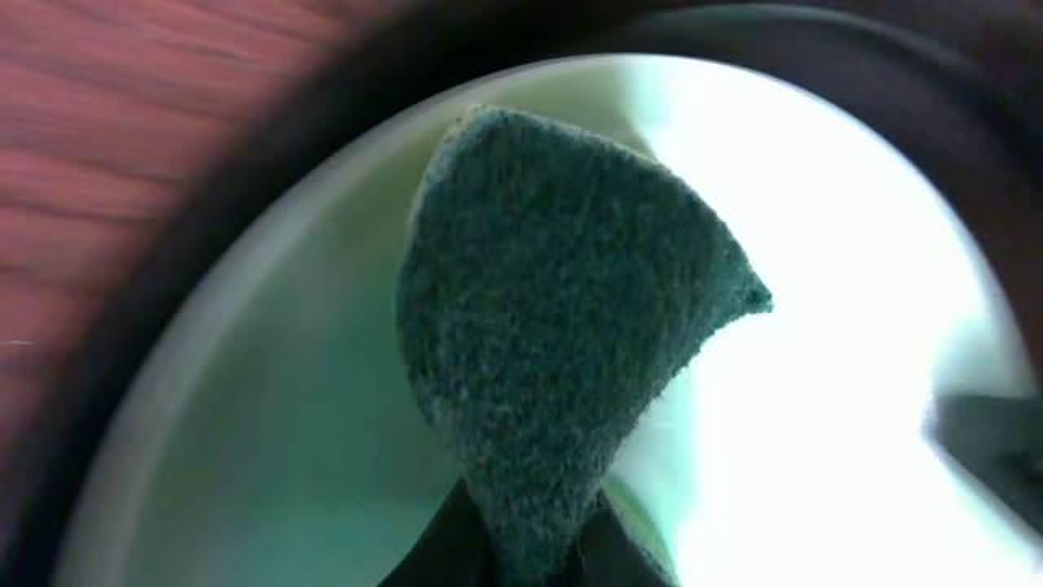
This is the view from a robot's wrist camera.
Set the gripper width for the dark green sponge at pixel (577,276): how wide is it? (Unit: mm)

41 mm

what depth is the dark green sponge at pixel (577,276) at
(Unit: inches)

2.9 in

